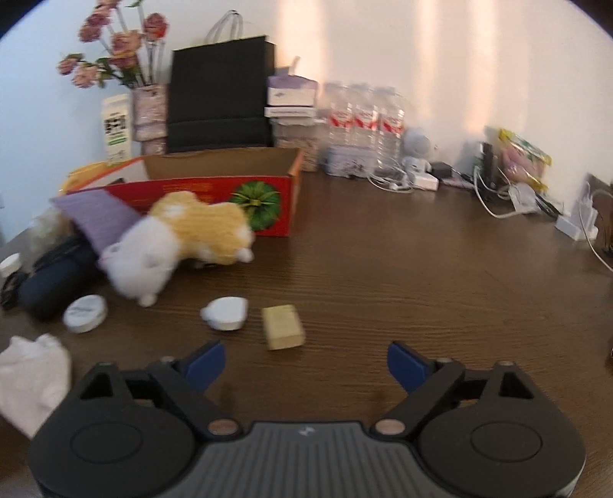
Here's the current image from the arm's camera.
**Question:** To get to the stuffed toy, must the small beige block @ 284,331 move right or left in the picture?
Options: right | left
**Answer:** left

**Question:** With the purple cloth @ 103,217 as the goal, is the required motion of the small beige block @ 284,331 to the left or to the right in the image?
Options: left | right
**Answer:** left

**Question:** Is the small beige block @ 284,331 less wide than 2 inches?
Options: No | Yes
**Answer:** Yes

